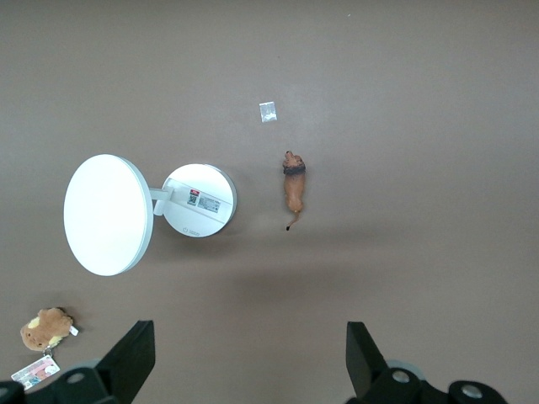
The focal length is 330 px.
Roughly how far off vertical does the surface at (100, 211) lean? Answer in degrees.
72°
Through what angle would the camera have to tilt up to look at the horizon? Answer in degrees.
83°
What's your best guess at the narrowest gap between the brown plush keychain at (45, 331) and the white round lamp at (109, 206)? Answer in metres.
0.256 meters
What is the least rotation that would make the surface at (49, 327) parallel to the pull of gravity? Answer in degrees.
61°
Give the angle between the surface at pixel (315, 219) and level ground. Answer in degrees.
0°
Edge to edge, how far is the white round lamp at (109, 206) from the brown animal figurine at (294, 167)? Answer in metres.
0.078 meters
